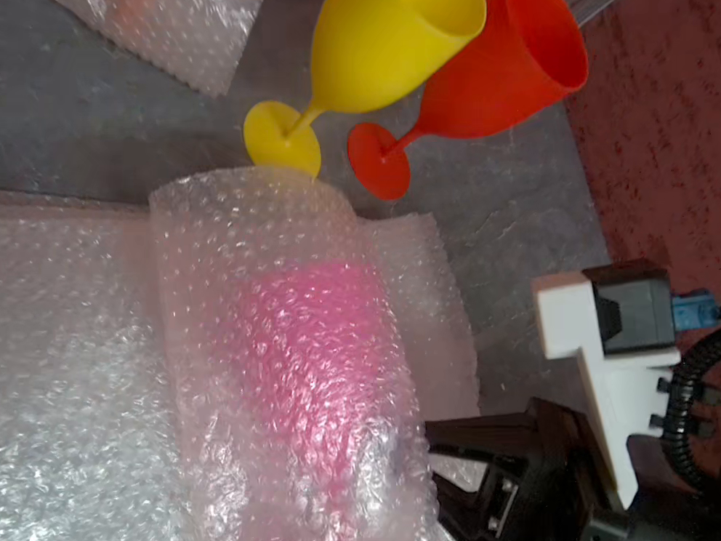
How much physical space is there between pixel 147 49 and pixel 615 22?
0.673 metres

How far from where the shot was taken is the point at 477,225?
55.7 centimetres

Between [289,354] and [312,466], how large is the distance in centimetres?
5.4

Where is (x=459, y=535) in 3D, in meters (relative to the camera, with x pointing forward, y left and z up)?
(0.252, -0.048, -0.125)

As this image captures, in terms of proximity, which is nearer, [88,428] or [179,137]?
[88,428]

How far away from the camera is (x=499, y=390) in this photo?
497 mm

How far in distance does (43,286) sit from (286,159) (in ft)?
0.741

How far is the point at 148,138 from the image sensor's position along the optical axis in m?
0.337

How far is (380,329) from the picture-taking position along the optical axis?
275 mm

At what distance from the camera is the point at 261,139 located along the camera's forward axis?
0.402 metres

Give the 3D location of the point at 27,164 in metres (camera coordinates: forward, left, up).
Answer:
(0.275, 0.206, 0.063)

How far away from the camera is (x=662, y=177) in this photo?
28.57 inches

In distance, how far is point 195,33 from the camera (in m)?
0.313

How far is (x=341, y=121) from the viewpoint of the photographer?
475 millimetres

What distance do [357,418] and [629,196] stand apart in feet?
2.060

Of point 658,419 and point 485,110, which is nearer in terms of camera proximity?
point 658,419

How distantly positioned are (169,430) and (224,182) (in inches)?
5.36

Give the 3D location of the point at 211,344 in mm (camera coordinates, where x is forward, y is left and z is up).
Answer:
(254, 82, -38)

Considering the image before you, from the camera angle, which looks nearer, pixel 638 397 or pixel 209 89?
pixel 638 397

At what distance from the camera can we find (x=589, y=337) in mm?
224

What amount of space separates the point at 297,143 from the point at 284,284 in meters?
0.195
